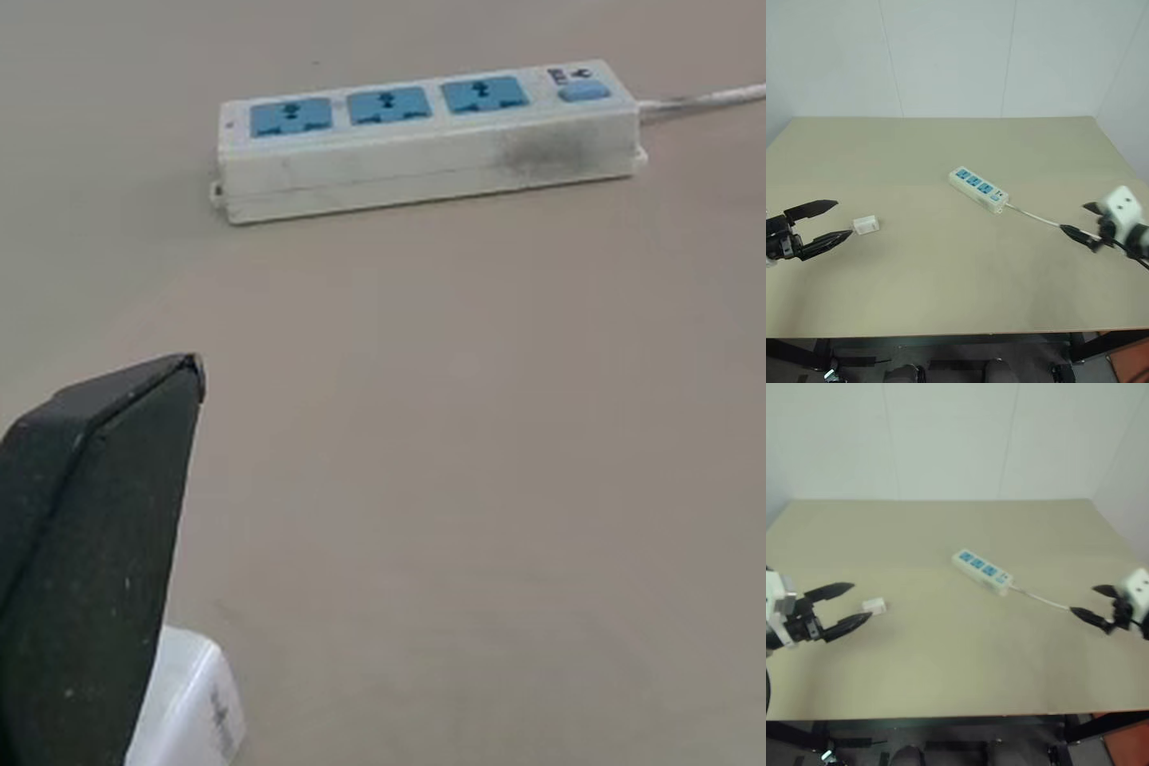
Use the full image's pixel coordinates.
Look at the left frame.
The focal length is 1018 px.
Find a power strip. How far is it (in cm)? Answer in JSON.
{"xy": [430, 150], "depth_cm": 39.3}
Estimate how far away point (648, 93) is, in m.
0.477
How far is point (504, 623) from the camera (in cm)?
24.1
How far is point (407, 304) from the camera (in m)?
0.349
